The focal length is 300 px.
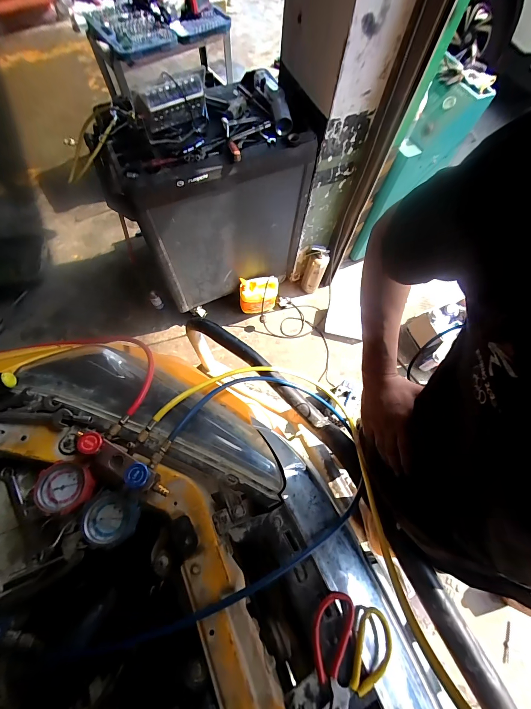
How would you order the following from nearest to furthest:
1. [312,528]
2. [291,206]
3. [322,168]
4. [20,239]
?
1. [312,528]
2. [322,168]
3. [291,206]
4. [20,239]

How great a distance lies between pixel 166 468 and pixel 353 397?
1.04 meters

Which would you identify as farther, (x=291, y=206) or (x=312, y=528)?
(x=291, y=206)

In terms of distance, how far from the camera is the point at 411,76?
2.187ft

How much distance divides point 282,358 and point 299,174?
2.786 feet

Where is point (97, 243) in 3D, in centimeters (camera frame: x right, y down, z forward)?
(-89.5, -59.2, 160.1)

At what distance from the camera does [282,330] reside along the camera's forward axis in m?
1.62

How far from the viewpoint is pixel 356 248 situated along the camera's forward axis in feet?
4.90

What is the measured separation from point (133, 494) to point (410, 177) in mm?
1273

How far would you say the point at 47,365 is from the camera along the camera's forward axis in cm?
52.3

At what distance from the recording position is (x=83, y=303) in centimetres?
153.4

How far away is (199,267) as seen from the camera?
4.088 feet

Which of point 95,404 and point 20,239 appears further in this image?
point 20,239

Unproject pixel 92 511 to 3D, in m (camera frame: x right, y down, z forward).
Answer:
(-0.240, 0.218, 0.416)

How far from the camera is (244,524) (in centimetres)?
49.6

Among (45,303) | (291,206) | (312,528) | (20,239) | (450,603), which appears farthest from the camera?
(20,239)

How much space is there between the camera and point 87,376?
52.8 centimetres

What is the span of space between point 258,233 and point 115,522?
1103 mm

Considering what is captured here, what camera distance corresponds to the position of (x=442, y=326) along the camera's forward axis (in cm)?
135.3

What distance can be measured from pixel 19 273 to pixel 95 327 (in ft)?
1.67

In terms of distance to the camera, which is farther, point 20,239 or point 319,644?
point 20,239

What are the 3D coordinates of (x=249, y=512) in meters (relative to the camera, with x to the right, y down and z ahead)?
(-0.027, 0.267, 0.509)

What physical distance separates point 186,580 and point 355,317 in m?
1.44
